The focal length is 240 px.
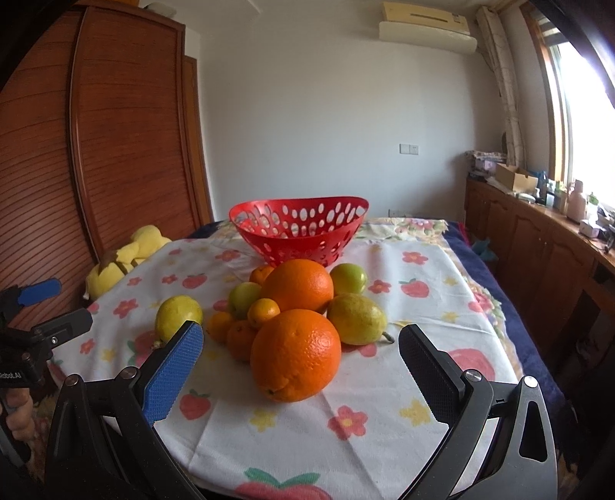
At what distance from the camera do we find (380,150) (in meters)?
1.797

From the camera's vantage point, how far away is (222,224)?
1.434m

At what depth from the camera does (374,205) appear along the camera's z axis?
2.034 m

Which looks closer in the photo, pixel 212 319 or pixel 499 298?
pixel 212 319

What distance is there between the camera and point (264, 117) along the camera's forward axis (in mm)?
1846

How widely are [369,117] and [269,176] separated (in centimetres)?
105.4

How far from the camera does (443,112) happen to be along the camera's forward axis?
4.887ft

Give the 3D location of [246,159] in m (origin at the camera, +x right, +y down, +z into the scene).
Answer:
(-0.519, -0.890, 2.065)

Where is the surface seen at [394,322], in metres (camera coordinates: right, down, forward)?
(0.118, 0.086, 0.277)

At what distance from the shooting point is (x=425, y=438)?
13.7 cm

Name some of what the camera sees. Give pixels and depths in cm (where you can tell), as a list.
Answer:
- floral cloth (442, 337): 24.0 cm
- red perforated basket (298, 231)

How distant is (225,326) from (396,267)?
29.8 cm

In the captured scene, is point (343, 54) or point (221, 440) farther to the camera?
point (343, 54)

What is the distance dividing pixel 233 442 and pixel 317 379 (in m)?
0.097

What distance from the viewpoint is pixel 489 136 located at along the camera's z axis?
1.440m

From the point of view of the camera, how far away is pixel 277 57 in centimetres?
154.5

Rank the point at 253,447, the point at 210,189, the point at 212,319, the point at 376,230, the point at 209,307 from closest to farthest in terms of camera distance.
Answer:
the point at 253,447 → the point at 212,319 → the point at 209,307 → the point at 376,230 → the point at 210,189

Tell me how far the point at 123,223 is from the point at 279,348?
38.70 inches
